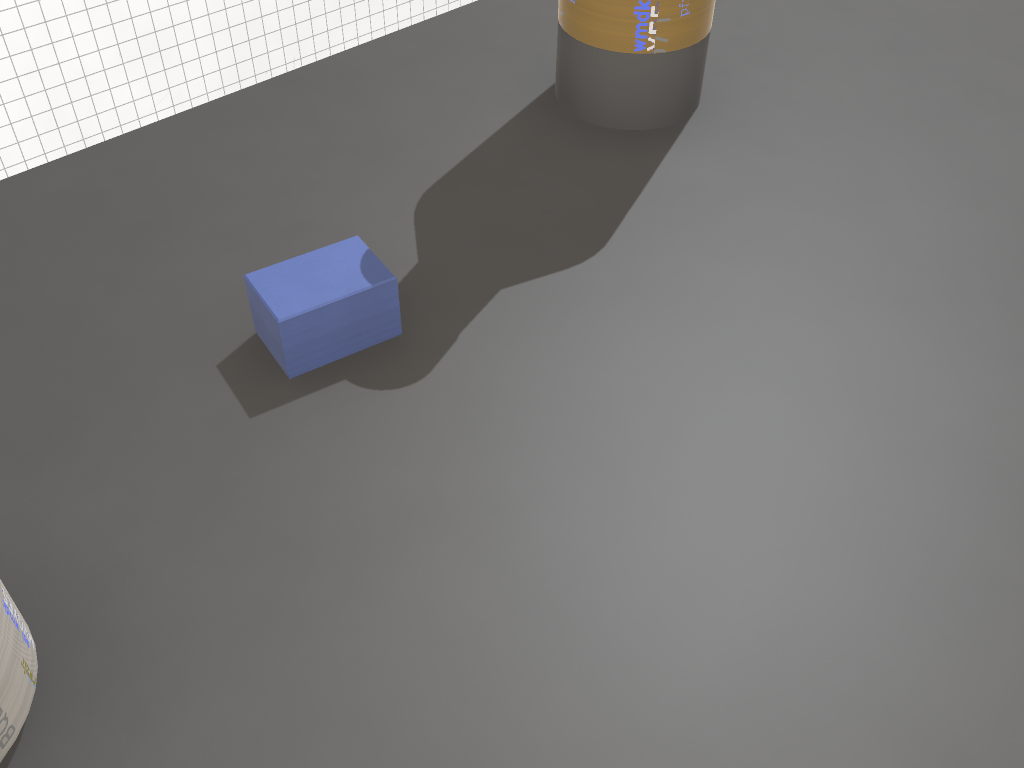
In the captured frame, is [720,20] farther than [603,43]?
Yes

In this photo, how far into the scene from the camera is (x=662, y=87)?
482 millimetres

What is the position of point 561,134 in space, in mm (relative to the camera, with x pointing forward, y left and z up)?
(492, -24, 123)

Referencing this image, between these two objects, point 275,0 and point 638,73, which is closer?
point 638,73

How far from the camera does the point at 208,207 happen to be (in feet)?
1.456

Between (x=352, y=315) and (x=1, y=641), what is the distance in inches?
6.29

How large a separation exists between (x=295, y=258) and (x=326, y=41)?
0.480 meters

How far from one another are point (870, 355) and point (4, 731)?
0.308 metres

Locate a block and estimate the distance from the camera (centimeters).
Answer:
(324, 305), 35.2 centimeters

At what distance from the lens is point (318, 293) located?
1.167 feet

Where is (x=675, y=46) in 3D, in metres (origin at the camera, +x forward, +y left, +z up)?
(0.470, -0.077, 0.159)

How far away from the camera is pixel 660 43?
466mm

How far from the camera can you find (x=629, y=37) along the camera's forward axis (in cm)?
46.3

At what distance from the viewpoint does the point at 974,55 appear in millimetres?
559

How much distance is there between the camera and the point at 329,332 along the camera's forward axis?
1.183ft

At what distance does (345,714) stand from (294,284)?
0.158 m

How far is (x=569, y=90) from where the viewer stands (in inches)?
19.69

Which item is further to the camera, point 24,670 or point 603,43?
point 603,43
